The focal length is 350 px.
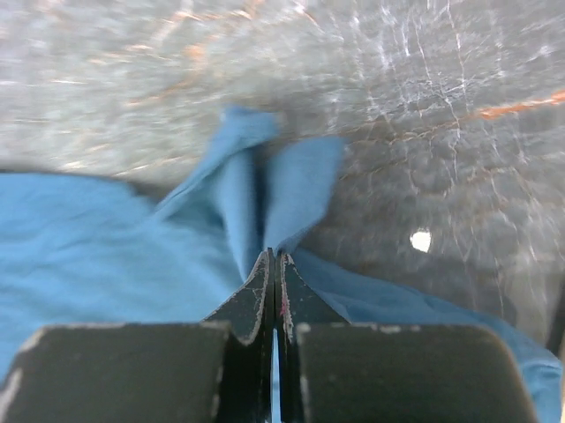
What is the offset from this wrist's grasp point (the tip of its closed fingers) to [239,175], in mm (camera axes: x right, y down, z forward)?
(-24, -44, 70)

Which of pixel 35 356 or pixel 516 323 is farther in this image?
pixel 516 323

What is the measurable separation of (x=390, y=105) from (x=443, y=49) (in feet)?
0.13

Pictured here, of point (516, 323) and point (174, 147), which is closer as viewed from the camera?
point (516, 323)

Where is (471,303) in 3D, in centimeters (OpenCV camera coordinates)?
(11.6, 5.5, 20.8)

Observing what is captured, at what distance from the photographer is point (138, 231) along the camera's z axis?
0.28 meters

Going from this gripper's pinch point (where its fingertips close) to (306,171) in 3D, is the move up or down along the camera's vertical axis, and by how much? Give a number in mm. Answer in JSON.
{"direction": "up", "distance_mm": 45}

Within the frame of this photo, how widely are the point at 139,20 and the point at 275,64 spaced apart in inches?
4.39

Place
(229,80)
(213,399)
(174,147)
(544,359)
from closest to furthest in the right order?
1. (213,399)
2. (544,359)
3. (229,80)
4. (174,147)

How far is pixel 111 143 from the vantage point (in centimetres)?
27.2

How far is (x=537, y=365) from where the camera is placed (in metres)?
0.18

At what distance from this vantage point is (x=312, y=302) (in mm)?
90

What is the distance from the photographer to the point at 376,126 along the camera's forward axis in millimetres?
209

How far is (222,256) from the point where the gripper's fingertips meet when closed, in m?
0.10

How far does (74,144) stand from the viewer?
0.930ft

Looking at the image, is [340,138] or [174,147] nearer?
[340,138]

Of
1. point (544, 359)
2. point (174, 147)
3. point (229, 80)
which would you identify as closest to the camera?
point (544, 359)

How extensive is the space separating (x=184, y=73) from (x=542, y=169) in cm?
23.1

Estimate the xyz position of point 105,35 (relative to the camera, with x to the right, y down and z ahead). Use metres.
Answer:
(-0.133, -0.134, 0.258)

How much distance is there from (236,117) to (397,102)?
0.330ft

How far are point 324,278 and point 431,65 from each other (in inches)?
5.53

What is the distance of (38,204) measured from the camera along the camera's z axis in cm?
30.1

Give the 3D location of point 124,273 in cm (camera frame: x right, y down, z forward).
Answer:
(-13.0, 5.1, 28.4)

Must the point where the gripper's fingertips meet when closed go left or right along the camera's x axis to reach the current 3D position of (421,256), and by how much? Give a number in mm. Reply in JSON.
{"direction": "right", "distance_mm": 89}

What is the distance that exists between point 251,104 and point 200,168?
2.20 inches

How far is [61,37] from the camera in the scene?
270mm

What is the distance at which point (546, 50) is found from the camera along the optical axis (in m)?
0.18
